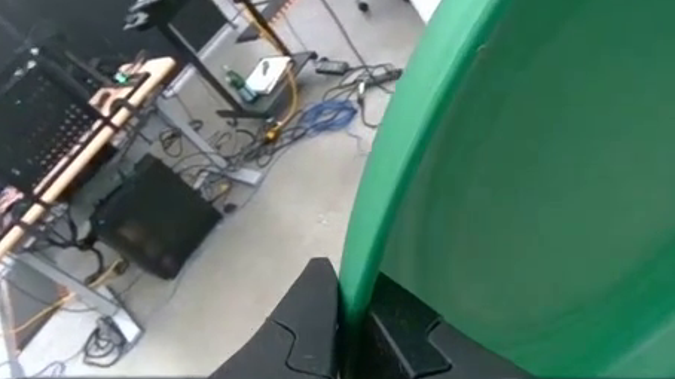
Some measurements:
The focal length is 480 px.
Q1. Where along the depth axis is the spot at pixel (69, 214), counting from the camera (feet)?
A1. 7.7 ft from the camera.

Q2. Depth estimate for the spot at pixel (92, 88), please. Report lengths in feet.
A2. The depth is 8.0 ft.

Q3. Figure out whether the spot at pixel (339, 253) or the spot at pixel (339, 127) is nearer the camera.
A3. The spot at pixel (339, 253) is nearer.

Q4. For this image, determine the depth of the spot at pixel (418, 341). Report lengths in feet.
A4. About 0.2 ft.

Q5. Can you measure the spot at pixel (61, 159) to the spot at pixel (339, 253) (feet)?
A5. They're about 4.4 ft apart.

